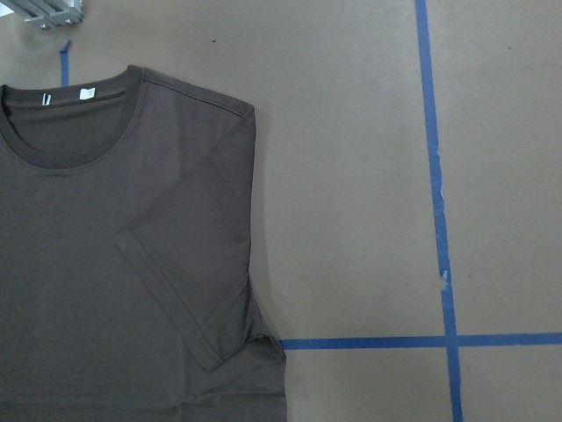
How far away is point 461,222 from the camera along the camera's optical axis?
372 millimetres

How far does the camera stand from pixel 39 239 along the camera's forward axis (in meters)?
0.46

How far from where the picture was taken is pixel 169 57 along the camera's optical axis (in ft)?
1.47

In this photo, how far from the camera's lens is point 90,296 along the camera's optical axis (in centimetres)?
43.6

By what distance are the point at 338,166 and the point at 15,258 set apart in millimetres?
376

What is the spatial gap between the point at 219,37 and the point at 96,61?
0.489 ft

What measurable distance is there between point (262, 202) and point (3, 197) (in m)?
0.31

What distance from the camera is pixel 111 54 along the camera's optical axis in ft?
1.52

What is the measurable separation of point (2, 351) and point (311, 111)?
43.0cm

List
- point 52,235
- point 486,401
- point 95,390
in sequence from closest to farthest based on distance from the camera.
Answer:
1. point 486,401
2. point 95,390
3. point 52,235

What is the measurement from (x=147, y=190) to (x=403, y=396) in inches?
12.81

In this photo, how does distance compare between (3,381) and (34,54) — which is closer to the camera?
(3,381)

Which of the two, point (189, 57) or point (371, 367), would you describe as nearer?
point (371, 367)

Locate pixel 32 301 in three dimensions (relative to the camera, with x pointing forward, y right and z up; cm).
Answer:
(45.0, -27.8, -10.2)

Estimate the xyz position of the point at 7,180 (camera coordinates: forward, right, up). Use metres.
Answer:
(0.474, -0.321, 0.034)

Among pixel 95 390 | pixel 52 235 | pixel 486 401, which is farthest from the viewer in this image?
pixel 52 235

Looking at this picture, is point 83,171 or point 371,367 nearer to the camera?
point 371,367

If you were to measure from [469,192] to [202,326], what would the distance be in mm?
285

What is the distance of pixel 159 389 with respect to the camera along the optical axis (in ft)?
1.34

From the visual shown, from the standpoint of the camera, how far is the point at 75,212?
45.1 centimetres

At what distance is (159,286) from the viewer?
421 millimetres

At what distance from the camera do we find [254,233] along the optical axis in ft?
1.34

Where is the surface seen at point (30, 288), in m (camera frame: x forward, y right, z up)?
(0.452, -0.281, -0.088)
